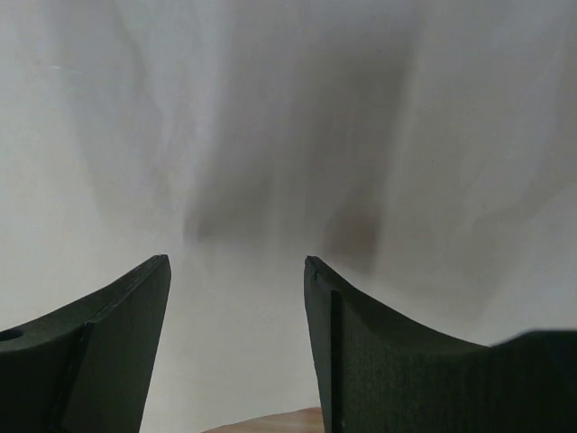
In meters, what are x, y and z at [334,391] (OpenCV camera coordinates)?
(0.011, 0.044, 0.098)

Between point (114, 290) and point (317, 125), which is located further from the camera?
point (317, 125)

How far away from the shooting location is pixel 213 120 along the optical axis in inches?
5.69

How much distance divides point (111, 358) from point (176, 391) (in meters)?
0.16

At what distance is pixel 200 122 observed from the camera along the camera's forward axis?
0.475 feet

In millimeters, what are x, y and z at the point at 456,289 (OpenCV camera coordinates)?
(75, 33, 183)

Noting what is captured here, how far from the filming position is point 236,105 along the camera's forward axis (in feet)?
0.47

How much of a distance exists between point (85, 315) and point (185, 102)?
0.09 metres

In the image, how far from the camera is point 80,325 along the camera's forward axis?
0.251ft

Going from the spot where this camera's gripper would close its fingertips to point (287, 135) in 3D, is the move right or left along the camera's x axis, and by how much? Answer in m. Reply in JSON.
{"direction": "right", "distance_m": 0.020}

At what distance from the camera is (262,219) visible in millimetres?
166

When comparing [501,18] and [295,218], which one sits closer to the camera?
[501,18]

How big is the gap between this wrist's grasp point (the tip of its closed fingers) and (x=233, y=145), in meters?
0.05

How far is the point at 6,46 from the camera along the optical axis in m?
0.13

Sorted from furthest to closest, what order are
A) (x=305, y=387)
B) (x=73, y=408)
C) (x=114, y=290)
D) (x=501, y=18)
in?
(x=305, y=387)
(x=501, y=18)
(x=114, y=290)
(x=73, y=408)

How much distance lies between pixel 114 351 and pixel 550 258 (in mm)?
174

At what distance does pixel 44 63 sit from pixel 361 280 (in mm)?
157

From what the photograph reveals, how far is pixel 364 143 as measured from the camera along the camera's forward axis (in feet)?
0.49

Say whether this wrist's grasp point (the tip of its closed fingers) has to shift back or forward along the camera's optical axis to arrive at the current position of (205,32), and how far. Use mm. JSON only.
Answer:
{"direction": "back", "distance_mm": 19}

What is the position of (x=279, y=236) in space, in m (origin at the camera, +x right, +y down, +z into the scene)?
(-0.004, 0.009, 0.171)

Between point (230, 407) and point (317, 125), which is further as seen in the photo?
point (230, 407)

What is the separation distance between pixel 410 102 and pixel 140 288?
4.33 inches

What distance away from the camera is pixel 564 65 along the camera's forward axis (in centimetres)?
13.5

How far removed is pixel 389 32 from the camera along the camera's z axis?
130 millimetres

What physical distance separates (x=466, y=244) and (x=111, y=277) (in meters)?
0.16

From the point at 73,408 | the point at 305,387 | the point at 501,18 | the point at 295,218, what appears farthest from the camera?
the point at 305,387

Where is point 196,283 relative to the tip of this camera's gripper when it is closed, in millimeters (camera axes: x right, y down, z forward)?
(-24, 14, 38)
